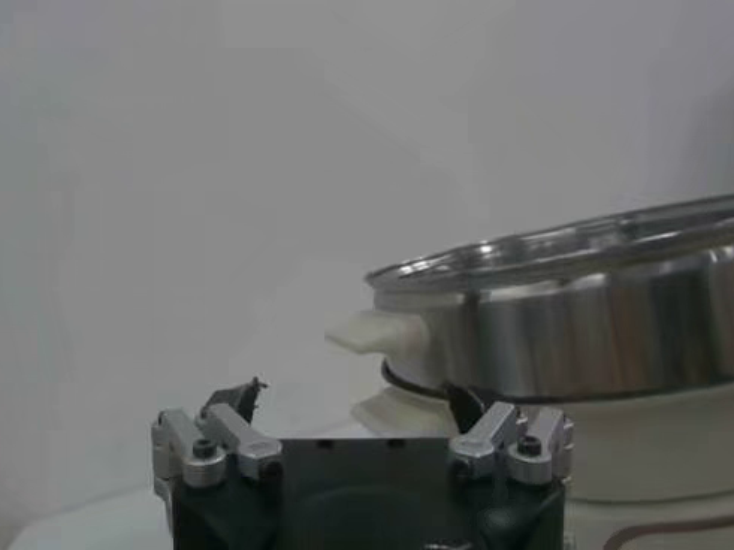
depth of the point at (716, 296)
In inches, please. -> About 8.8 inches
Determine the distance from the point at (87, 275) to the point at (716, 296). In inches, please. -> About 23.9 inches
Estimate depth: the point at (247, 473). In inches, please. -> About 5.7 inches
Roughly how much farther back than the point at (715, 413) is the point at (133, 33), in inches? -> About 13.5 inches
How far into the scene is the point at (701, 310), counting from the camera, in inches? -> About 8.8 inches
What's the depth to the point at (556, 354), in inches? -> About 9.5 inches
